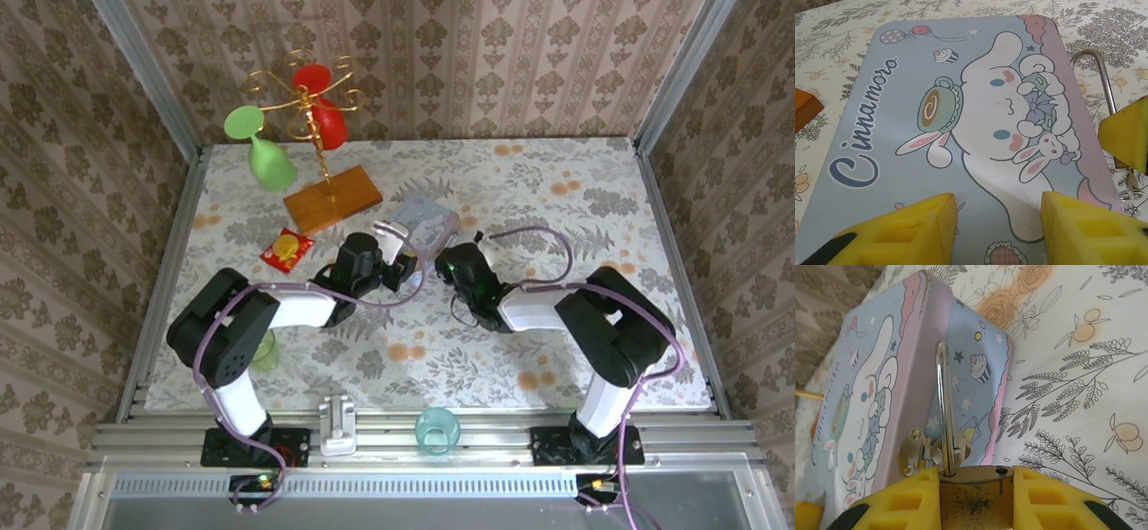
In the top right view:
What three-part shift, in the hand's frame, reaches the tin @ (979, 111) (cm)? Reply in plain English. The TCP reaches the tin @ (979, 111) after a tool-frame translation of 0.9 centimeters to the left, 2.0 centimeters up and 4.4 centimeters forward.
